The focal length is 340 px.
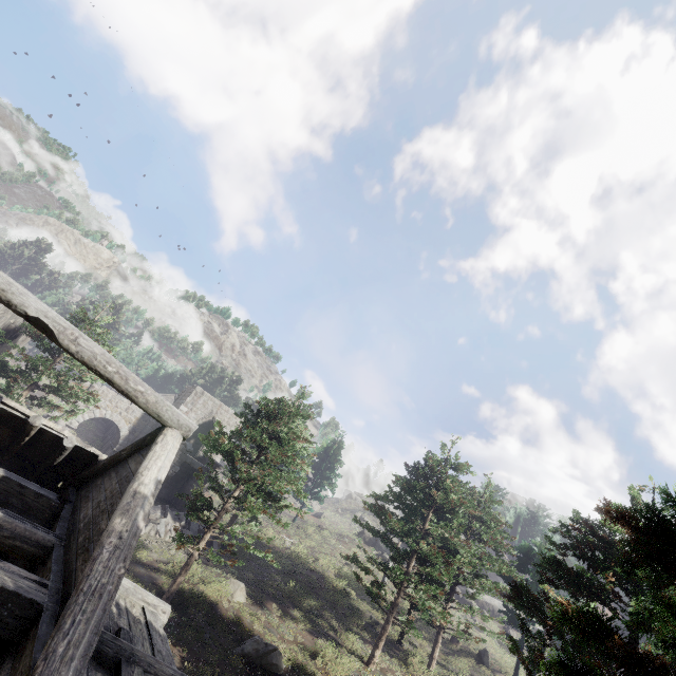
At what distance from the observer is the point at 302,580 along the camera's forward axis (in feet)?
74.8

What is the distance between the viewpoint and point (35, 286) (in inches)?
2832

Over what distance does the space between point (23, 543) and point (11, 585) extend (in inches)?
80.4

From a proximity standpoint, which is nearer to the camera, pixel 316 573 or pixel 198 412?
pixel 316 573

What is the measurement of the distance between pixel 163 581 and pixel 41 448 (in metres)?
9.30

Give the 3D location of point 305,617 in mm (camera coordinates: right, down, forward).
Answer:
(-1736, 15059, 18219)

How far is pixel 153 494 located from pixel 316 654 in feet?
49.7

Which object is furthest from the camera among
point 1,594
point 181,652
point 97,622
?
point 181,652

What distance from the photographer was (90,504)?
6.96m

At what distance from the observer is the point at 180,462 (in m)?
24.6

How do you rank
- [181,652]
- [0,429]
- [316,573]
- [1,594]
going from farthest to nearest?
[316,573] > [181,652] > [0,429] > [1,594]

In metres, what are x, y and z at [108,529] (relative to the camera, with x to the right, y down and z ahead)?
(-3.19, 2.66, 4.69)

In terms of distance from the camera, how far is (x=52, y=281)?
7362 centimetres

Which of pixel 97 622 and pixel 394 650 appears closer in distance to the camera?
pixel 97 622

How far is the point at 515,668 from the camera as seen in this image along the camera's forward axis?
75.5ft

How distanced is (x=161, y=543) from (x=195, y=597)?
5890mm

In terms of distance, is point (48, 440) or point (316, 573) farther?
point (316, 573)

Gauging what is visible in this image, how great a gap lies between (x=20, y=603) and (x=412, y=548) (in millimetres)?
17486

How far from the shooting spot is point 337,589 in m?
25.2

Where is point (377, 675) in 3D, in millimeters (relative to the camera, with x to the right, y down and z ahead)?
(1899, 16178, 16203)

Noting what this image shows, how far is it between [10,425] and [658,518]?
12470 mm

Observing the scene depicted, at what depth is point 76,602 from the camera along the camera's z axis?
146 inches

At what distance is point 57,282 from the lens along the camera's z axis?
74125 millimetres
